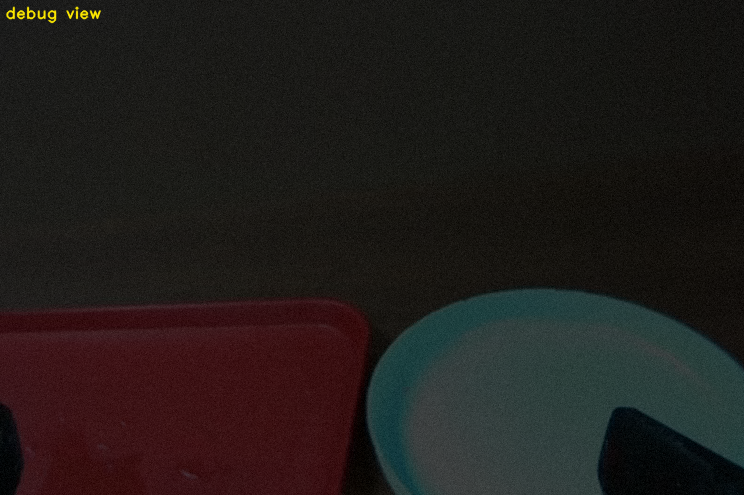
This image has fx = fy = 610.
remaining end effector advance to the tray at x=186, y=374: 25.8 centimeters.
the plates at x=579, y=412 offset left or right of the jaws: 13.8 centimeters to the right.
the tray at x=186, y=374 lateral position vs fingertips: 8.7 centimeters to the left.
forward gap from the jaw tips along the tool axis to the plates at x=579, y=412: 17.1 centimeters.
